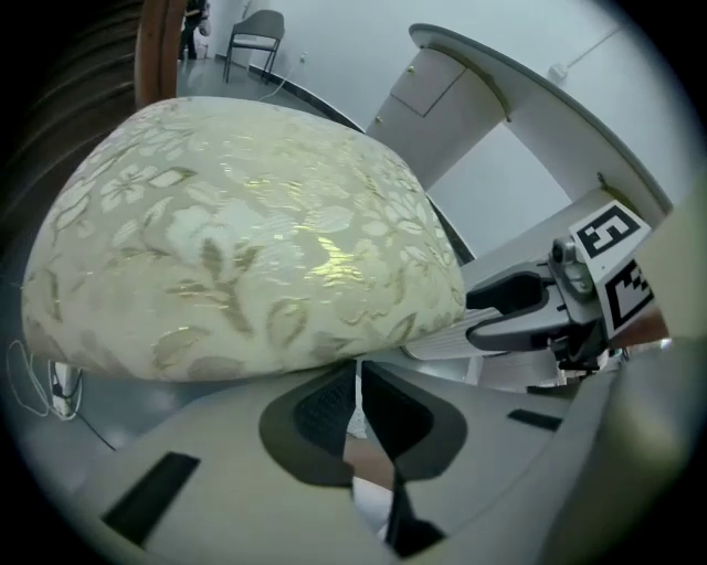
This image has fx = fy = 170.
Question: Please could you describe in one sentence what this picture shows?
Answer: A wide-angle view from a gripper shows a large, pale, padded object with a floral pattern, with a second gripper bearing black-and-white markers on the right and a white-walled room behind.

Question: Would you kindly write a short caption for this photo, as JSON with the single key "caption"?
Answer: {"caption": "A pale floral-patterned padded object in front of a robot gripper"}

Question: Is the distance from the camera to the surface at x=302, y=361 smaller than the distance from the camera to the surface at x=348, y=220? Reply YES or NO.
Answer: YES

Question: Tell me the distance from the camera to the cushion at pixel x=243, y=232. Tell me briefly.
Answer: Approximately 8 cm.

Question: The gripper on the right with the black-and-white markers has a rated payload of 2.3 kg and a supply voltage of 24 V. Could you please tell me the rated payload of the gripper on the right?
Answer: 2.3 kg

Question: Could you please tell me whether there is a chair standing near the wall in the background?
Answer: Yes, there is.

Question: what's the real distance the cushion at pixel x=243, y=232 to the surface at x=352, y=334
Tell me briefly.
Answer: approx 9 cm

